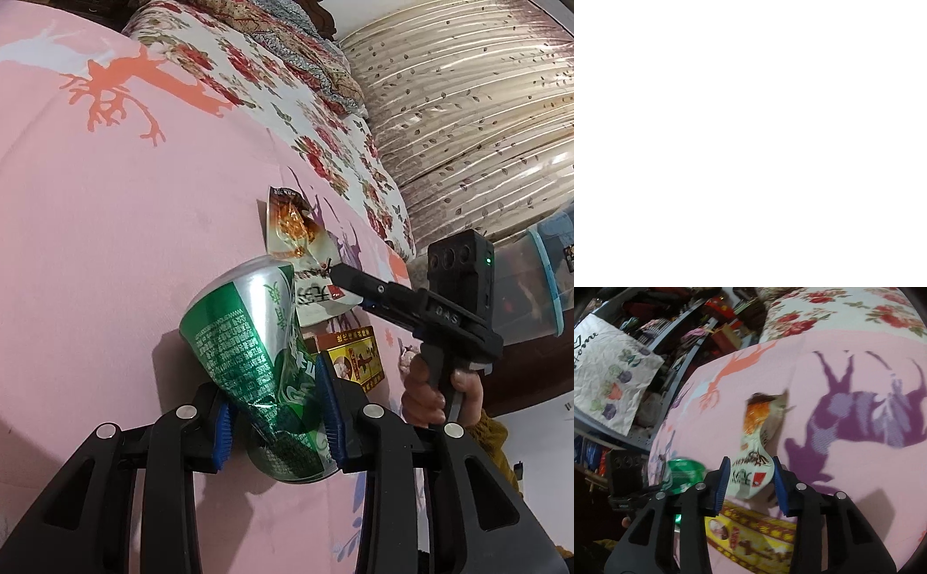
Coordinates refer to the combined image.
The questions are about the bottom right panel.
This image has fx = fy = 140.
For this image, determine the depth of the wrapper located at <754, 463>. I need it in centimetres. The depth is 12.0 cm.
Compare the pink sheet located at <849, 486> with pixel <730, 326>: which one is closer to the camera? The pink sheet located at <849, 486> is the nearer one.
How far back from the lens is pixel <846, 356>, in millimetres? Approximately 127 mm.
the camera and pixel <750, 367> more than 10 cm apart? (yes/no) Yes.
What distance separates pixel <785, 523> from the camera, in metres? The depth is 0.095 m.
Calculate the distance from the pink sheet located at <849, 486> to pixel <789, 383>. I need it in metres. It comes to 0.141 m.
